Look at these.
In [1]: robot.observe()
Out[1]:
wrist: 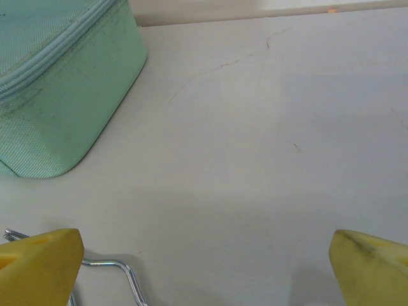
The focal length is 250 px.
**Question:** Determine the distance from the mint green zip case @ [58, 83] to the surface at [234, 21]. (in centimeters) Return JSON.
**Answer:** {"answer_cm": 27.3}

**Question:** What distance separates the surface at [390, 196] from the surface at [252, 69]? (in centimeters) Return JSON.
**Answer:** {"answer_cm": 18.2}

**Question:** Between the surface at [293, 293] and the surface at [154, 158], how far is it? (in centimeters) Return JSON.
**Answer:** {"answer_cm": 14.3}

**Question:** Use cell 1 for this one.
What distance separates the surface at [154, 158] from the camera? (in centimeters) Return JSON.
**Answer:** {"answer_cm": 21.9}

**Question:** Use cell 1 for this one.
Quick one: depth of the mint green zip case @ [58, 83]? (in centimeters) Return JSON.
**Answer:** {"answer_cm": 19.0}

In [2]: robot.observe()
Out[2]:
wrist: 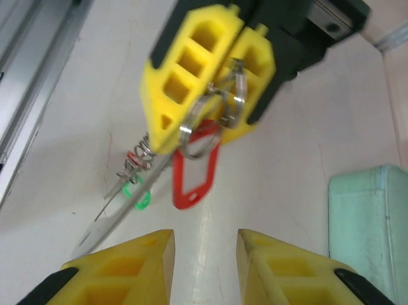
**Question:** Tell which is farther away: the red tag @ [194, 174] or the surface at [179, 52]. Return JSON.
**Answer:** {"answer": "red tag @ [194, 174]"}

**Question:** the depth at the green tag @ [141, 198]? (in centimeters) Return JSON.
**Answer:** {"answer_cm": 26.1}

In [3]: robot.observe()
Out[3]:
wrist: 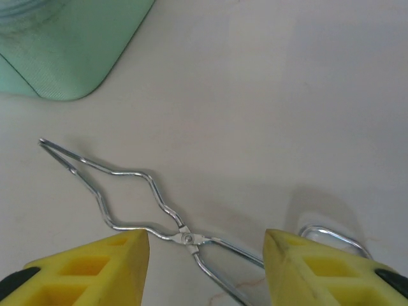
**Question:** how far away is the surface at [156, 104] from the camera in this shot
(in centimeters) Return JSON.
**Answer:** {"answer_cm": 22.1}

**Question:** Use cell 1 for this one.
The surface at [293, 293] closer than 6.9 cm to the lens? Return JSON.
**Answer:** {"answer": false}

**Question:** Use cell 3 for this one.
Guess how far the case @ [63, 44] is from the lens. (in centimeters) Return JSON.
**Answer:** {"answer_cm": 18.9}

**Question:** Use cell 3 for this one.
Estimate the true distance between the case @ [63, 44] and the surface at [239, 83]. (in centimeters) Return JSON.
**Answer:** {"answer_cm": 14.5}

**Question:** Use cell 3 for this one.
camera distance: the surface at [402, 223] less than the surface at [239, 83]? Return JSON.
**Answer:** {"answer": true}

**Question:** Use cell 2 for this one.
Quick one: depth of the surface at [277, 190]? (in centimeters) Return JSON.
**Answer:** {"answer_cm": 36.5}

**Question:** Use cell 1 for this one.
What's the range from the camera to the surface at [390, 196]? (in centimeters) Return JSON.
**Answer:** {"answer_cm": 16.8}

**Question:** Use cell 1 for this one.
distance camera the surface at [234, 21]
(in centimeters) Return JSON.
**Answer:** {"answer_cm": 36.5}

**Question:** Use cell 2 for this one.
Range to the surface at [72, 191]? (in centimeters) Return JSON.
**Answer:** {"answer_cm": 23.3}

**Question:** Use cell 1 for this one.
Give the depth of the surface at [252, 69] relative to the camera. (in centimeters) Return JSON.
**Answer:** {"answer_cm": 28.2}

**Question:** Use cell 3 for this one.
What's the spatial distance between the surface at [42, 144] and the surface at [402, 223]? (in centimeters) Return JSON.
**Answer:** {"answer_cm": 27.0}

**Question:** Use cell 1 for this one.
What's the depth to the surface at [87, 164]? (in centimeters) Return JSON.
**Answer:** {"answer_cm": 22.5}

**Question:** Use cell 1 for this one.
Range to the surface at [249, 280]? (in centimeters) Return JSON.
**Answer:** {"answer_cm": 14.8}

